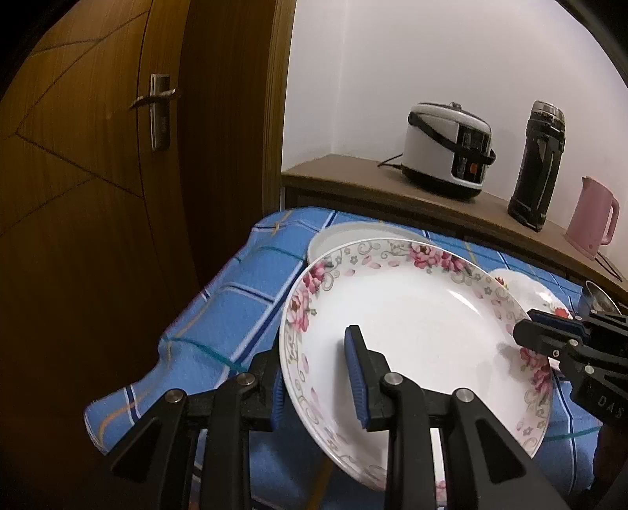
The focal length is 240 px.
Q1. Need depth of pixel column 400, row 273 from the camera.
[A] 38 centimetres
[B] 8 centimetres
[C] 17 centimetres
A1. C

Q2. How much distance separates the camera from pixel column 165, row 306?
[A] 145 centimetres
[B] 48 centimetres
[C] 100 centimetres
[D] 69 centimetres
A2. B

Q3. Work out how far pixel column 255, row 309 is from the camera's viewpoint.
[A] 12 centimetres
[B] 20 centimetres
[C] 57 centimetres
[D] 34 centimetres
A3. B

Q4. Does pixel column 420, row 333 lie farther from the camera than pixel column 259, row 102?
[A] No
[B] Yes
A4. A

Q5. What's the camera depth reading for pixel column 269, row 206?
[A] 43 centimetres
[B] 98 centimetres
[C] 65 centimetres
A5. A

